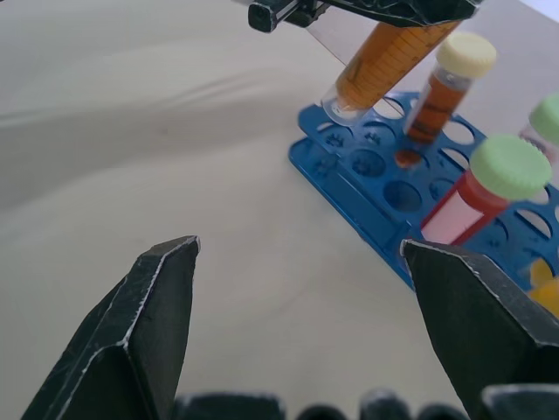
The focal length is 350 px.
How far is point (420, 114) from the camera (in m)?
0.254
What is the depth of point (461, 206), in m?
0.191
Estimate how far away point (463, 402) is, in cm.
7.3
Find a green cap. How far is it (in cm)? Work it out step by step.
Location: (507, 165)
Edge pixels: (484, 141), (536, 193)
Span in pixels = √((536 − 484)² + (193 − 141)²) = 74 px
True span ≈ 3.4 cm
Depth = focal length × true span ÷ span in pixels = 350 × 3.4 ÷ 74 = 16.1 cm
